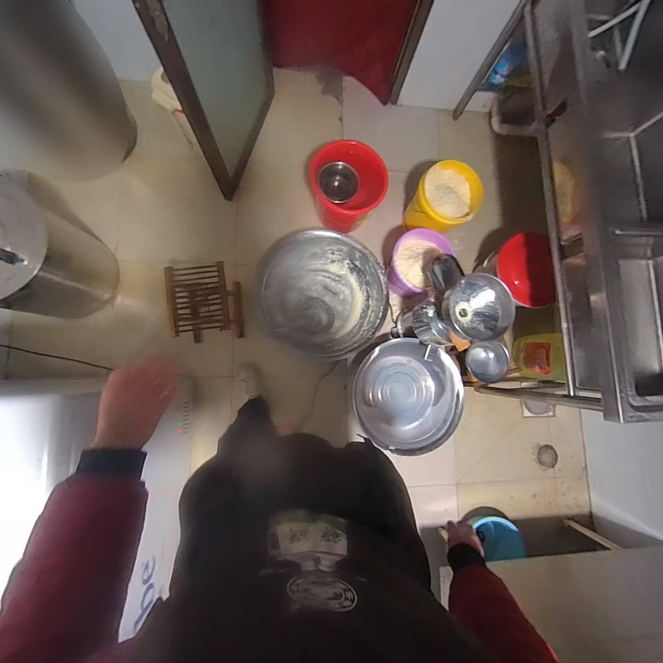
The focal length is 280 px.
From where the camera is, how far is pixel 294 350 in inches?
60.98

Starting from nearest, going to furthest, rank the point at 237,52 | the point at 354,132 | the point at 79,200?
the point at 237,52, the point at 79,200, the point at 354,132

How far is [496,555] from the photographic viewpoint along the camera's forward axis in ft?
4.658

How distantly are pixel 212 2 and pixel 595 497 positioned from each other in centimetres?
294.0

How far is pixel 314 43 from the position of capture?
1.568 m

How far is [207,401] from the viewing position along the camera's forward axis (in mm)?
1458

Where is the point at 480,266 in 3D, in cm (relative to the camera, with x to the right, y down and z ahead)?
(82.4, -35.7, 156.9)

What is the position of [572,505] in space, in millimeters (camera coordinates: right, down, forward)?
(1355, 974, 1597)

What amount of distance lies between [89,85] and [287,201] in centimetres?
97.8

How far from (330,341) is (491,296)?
0.790 m

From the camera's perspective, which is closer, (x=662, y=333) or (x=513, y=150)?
(x=662, y=333)

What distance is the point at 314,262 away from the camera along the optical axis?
1.558 meters

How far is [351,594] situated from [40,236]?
1478 millimetres

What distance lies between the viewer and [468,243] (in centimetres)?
173.6

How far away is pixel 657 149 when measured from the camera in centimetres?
115.4

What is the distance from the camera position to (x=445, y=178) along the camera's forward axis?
55.38 inches

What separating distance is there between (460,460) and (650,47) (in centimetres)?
188.6

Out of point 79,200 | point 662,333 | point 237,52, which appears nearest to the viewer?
point 662,333

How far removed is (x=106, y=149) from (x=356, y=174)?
1274 mm

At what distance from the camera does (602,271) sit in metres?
0.891

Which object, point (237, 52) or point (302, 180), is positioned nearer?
point (237, 52)

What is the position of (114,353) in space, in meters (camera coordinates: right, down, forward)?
(-1.118, 0.111, 1.467)

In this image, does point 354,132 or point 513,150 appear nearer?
point 513,150
